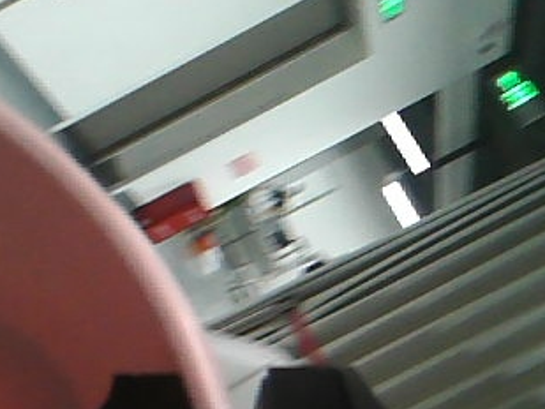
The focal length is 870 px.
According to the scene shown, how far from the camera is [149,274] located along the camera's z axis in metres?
0.093

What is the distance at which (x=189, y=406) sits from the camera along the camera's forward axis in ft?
0.315

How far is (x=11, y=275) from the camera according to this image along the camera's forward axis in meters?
0.139

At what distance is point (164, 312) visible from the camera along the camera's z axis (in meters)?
0.092

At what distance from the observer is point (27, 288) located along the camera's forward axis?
0.140 metres

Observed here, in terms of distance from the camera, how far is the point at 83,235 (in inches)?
4.96

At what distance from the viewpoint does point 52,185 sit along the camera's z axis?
0.120 metres

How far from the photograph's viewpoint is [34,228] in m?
0.131

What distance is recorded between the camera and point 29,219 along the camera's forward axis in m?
0.131
